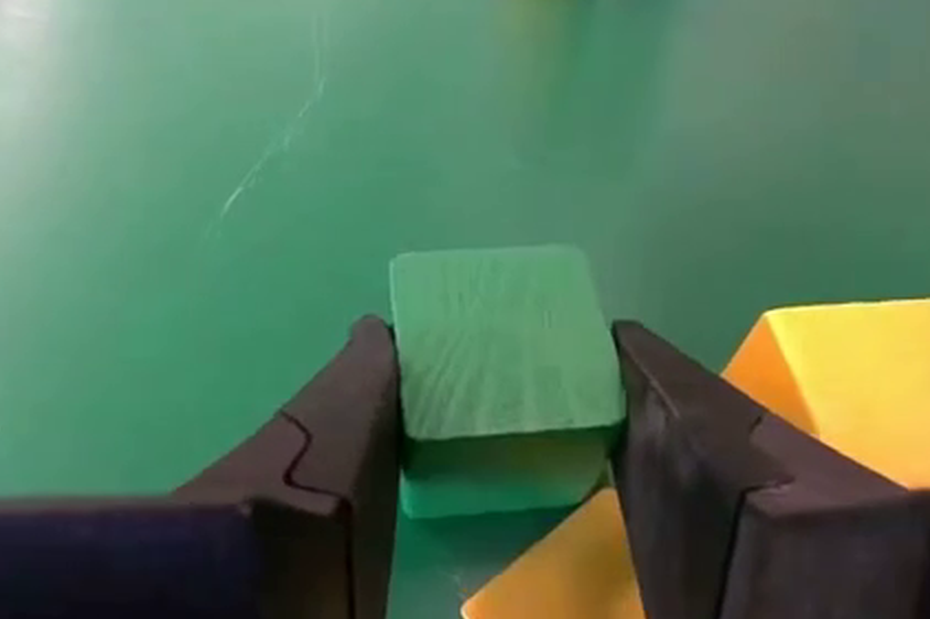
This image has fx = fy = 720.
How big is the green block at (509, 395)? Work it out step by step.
Real size: about 3.7 cm
Opposite edges: (502, 250), (515, 508)
Size in pixels = sqrt((515 - 502)^2 + (508 - 250)^2) = 258 px
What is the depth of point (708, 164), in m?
0.155
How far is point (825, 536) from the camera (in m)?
0.052
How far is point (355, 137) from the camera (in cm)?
15.9
